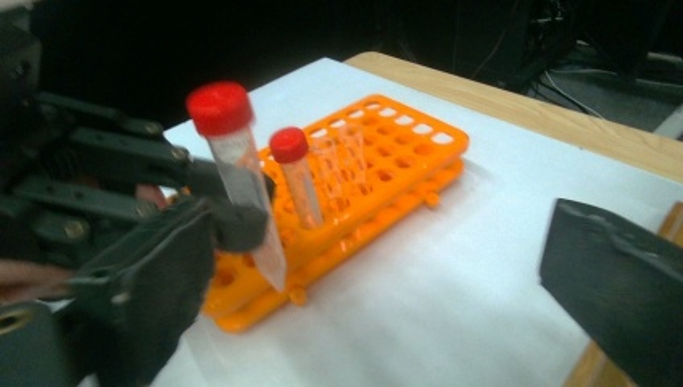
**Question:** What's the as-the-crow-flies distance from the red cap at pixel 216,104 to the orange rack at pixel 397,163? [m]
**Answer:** 0.185 meters

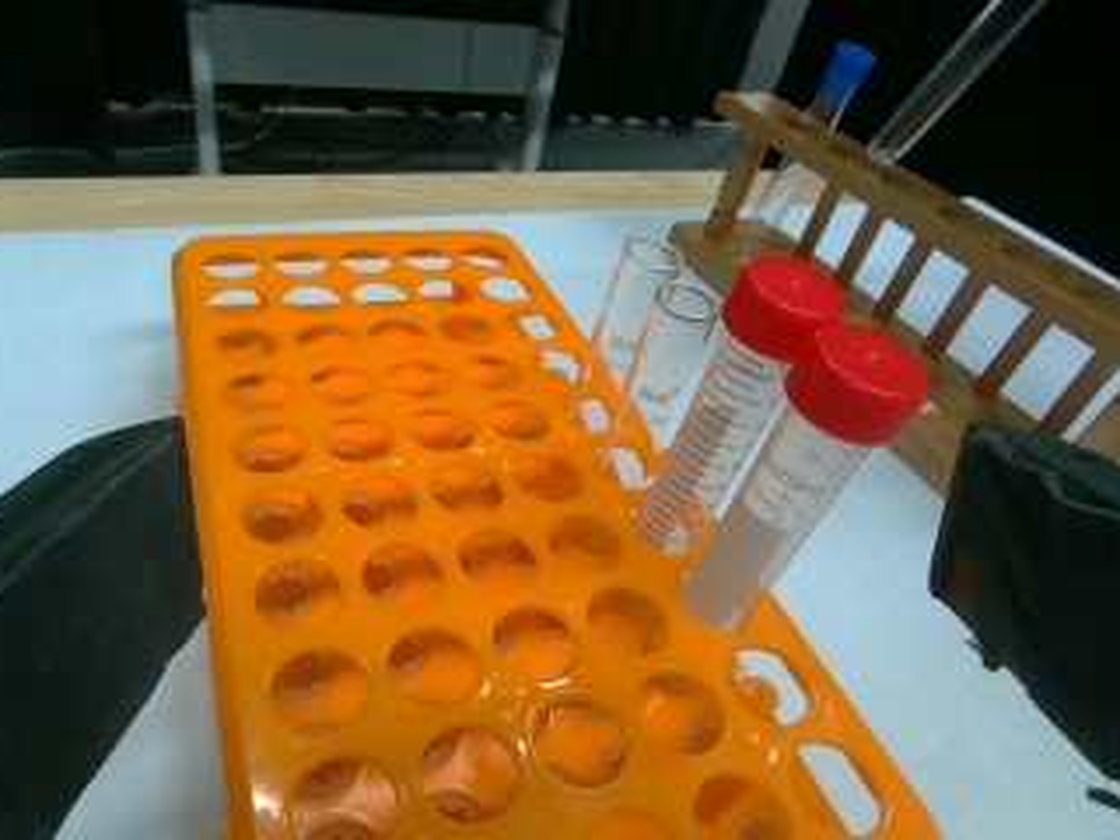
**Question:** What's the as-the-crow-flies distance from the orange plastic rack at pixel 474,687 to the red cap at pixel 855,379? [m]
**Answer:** 0.090 meters

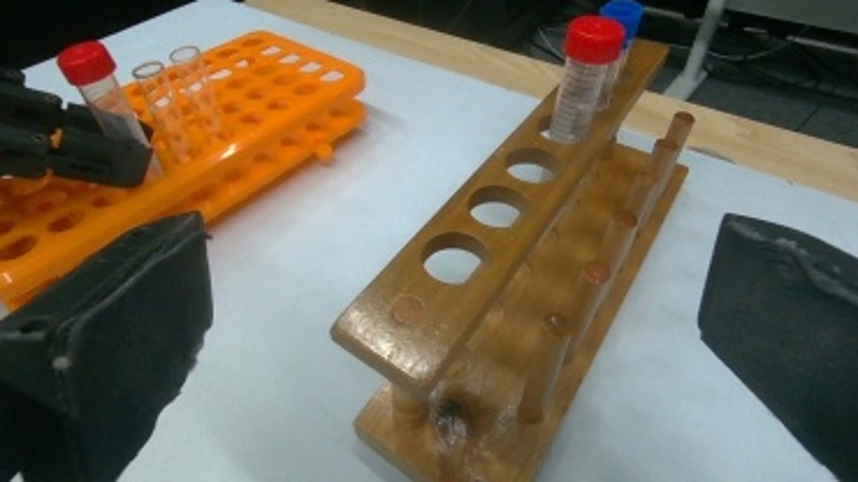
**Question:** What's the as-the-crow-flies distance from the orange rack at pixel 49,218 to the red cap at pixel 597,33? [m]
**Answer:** 0.262 meters

